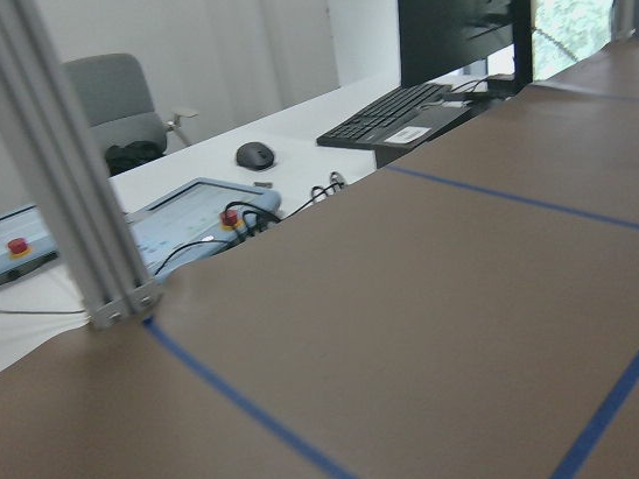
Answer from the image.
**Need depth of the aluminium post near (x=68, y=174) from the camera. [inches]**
Roughly 17.4 in

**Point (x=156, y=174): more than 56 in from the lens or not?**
No

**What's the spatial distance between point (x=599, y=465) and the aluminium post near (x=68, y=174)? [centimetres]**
Roughly 42.4 cm

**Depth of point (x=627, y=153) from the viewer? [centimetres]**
Roughly 57.1 cm

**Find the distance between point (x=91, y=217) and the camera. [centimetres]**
Roughly 46.0 cm

